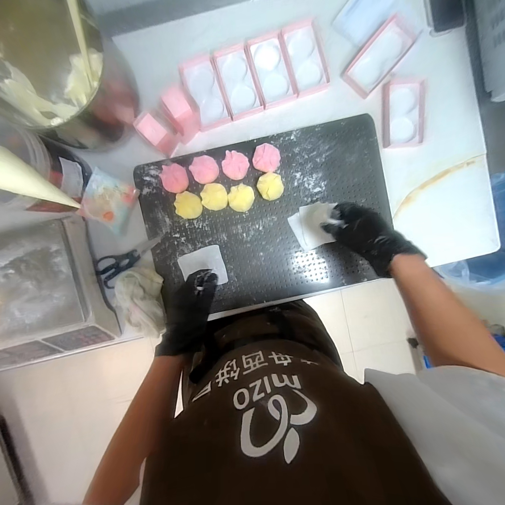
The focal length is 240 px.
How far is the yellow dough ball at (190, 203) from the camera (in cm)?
56.7
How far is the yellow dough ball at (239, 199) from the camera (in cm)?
56.8
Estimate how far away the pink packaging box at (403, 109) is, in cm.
54.3
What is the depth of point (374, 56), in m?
0.53
